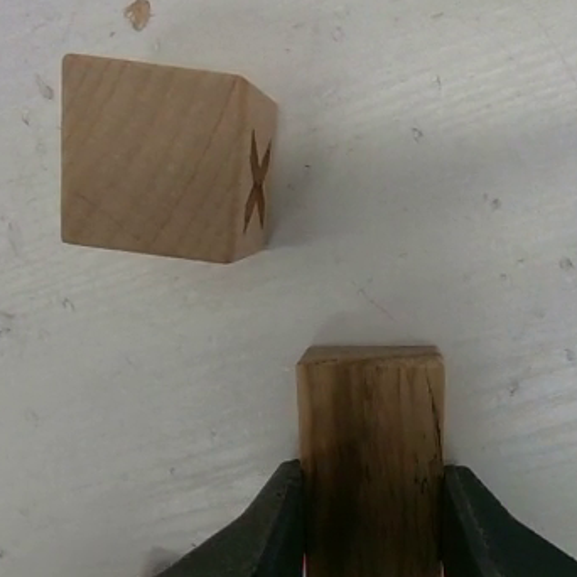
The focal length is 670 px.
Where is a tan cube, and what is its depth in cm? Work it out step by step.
Location: (164, 142)
Edge pixels: (62, 147), (268, 173)
Apparent span = √((268 - 62)² + (173 - 147)²) = 208 px
Real span ≈ 3.4 cm
Depth = focal length × real span / apparent span = 670 × 3.4 / 208 = 11.0 cm
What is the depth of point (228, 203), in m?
0.109
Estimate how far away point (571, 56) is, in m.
0.126
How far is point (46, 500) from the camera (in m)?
0.152
